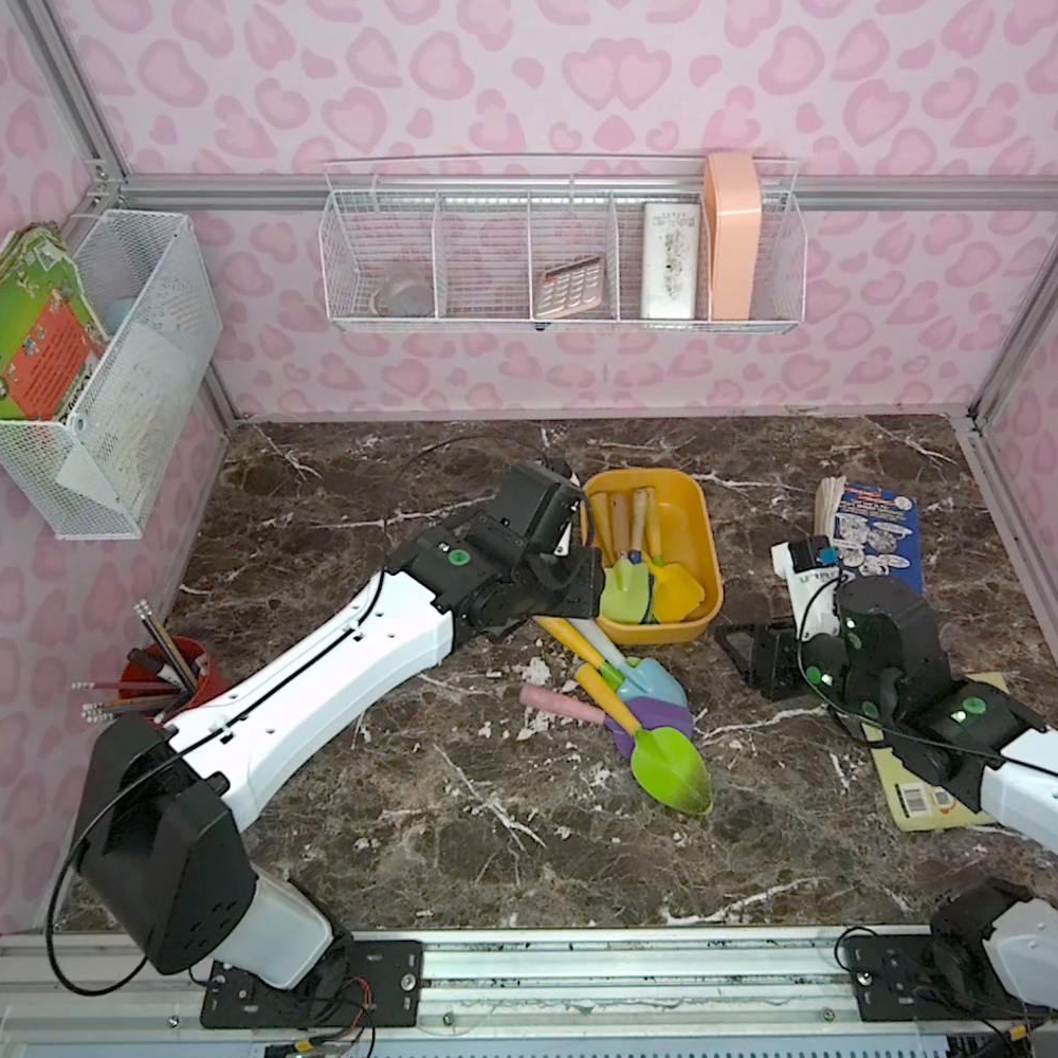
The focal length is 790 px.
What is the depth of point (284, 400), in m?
1.26
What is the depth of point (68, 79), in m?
0.85
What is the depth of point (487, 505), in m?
1.13
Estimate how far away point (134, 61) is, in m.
0.87
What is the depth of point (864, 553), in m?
1.04
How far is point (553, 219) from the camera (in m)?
0.99
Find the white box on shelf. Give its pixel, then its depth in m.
(671, 231), 0.935 m
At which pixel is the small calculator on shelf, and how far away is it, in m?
(577, 286), 0.964 m
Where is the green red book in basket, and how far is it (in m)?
(28, 340), 0.733 m
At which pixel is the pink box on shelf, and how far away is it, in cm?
(733, 204), 82.6 cm
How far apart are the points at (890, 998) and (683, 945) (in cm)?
19.1
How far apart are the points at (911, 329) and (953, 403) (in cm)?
18.6
